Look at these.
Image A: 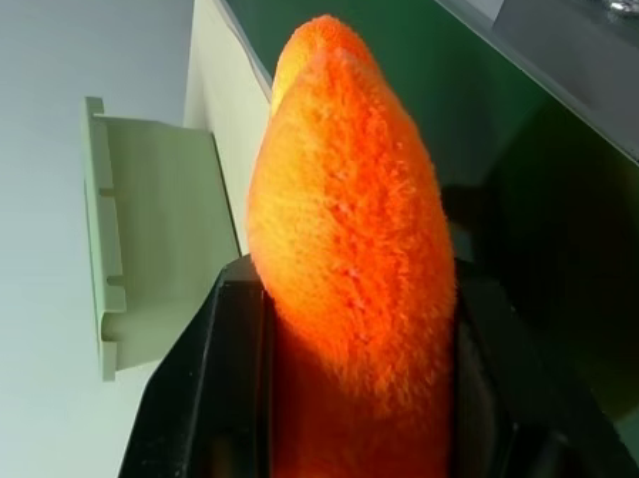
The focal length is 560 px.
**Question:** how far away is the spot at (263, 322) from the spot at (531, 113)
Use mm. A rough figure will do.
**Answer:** 74 mm.

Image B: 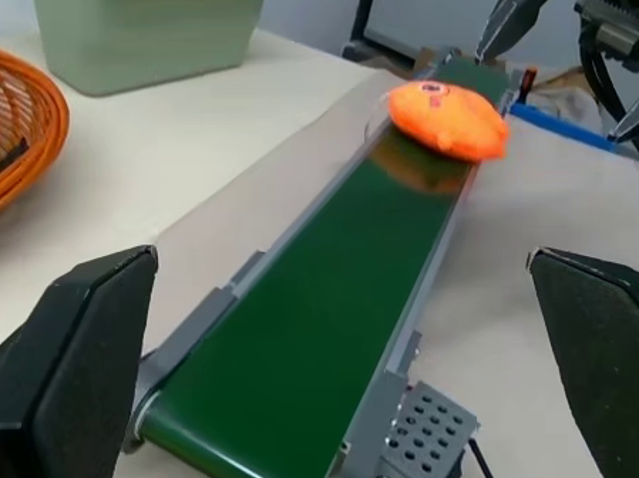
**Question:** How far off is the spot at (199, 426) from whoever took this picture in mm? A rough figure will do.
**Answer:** 230 mm.

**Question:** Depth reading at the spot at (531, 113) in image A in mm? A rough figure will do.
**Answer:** 113 mm.

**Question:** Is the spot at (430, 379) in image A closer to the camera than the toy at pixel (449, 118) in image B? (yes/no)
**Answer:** Yes.

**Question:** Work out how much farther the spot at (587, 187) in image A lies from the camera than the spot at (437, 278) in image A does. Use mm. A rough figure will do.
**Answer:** 29 mm.

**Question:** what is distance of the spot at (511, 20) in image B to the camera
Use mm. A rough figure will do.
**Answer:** 261 mm.

